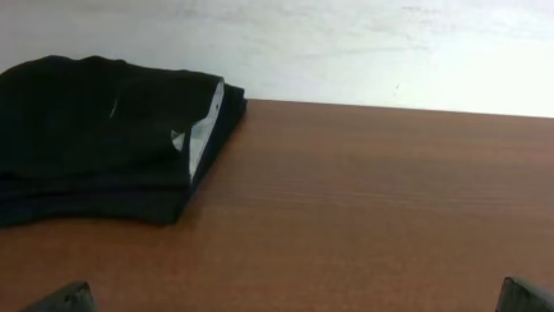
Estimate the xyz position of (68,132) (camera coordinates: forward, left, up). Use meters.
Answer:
(0.415, 0.203, 0.023)

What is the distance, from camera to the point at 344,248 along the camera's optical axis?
0.363 m

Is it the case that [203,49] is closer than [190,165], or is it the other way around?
[190,165]

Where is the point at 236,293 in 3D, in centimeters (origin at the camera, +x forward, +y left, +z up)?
(31.9, 3.0, -10.5)

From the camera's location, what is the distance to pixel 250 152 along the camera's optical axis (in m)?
0.499

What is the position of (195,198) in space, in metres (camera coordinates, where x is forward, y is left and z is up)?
(0.421, 0.081, -0.043)

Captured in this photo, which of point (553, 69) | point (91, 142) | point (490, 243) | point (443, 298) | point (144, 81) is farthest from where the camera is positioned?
point (553, 69)

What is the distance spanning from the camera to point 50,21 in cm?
60.2

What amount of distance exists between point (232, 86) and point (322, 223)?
10.53 inches

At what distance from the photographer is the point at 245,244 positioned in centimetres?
36.5

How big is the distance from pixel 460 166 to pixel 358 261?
8.47 inches

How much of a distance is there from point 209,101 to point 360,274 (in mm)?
274

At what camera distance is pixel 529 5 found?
53.6cm

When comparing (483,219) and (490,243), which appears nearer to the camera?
(490,243)

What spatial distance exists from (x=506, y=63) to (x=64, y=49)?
64.2 centimetres

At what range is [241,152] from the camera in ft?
1.637

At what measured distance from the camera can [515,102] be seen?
60.5cm

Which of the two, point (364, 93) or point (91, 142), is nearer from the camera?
point (91, 142)

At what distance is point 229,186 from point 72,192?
147 mm

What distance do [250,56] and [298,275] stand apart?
0.363 m

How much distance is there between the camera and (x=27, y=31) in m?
0.613

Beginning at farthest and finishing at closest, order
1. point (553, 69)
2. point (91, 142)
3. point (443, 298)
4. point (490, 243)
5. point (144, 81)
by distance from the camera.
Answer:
point (553, 69) → point (144, 81) → point (91, 142) → point (490, 243) → point (443, 298)

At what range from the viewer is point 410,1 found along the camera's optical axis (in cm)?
54.7
